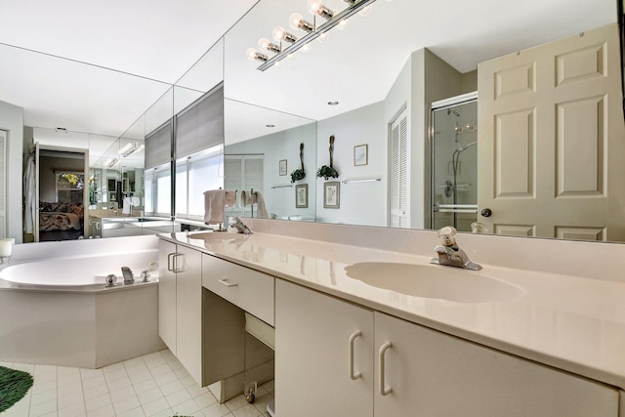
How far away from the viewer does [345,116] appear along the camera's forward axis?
1.51 metres

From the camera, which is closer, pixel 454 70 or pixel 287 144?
pixel 454 70

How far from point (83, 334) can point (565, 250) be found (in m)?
2.74

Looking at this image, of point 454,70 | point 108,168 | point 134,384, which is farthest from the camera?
point 108,168

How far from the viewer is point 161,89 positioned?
8.98 ft

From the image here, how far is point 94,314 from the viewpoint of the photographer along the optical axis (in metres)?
1.98

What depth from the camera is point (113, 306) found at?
6.70 feet

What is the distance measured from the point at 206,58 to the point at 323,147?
5.21ft

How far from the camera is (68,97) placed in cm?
226

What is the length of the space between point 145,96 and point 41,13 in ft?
3.05

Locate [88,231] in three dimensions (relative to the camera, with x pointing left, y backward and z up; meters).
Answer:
(1.96, -2.45, -0.20)

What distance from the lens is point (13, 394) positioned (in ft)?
5.45

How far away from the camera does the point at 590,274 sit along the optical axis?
79 centimetres

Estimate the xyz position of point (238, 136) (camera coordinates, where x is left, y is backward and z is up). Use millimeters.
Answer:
(609, -2314, 597)

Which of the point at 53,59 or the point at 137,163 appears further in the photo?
the point at 137,163

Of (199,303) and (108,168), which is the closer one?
(199,303)

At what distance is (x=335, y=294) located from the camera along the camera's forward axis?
2.41 feet

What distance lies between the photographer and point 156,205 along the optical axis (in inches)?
116

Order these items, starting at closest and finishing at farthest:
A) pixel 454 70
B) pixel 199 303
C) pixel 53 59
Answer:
pixel 454 70
pixel 199 303
pixel 53 59

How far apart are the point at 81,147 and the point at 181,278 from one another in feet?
5.25

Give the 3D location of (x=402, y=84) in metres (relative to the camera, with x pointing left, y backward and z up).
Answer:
(-0.40, -1.24, 0.55)

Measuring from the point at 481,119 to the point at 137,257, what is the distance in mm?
3001

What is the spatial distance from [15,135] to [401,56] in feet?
8.82
